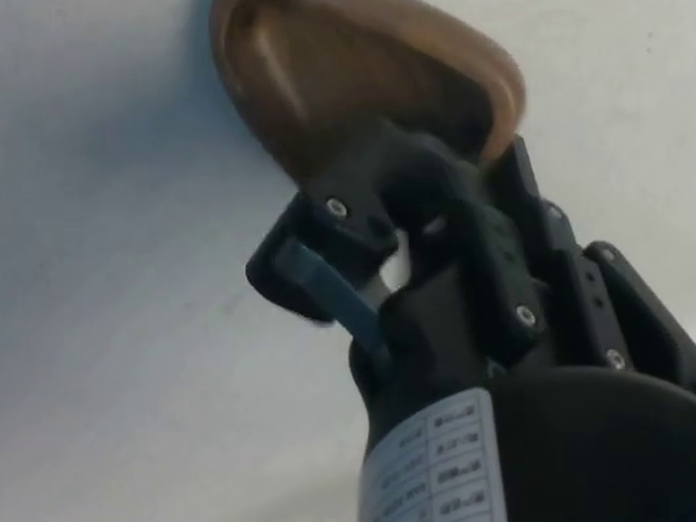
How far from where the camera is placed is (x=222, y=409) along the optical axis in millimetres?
368

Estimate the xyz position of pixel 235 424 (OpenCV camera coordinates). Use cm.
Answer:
(-5.4, 7.8, 37.8)

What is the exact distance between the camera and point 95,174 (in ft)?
0.881

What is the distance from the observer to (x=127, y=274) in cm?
30.0

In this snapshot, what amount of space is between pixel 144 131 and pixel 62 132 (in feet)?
0.083

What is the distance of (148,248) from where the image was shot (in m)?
0.295

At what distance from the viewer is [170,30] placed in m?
0.245

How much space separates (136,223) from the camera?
0.286 meters

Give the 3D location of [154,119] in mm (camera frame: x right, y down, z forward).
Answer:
(-63, -46, 263)

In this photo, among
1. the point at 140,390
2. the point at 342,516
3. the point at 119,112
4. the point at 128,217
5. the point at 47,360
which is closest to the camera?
the point at 119,112

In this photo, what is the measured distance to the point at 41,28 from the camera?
9.18 inches

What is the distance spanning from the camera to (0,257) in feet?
0.911

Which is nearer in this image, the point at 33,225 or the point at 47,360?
the point at 33,225

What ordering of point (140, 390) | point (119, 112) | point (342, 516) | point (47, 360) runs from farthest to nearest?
point (342, 516) → point (140, 390) → point (47, 360) → point (119, 112)

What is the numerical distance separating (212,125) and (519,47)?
0.114 meters

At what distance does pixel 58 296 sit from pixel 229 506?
0.581 ft

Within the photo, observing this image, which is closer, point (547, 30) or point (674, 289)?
point (547, 30)

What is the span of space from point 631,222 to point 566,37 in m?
0.116

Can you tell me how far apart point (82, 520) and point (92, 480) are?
0.031 m

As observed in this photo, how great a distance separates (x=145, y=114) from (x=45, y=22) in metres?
0.041

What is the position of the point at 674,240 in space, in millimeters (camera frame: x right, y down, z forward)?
(162, -10, 394)

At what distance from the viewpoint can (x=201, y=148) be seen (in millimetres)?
275
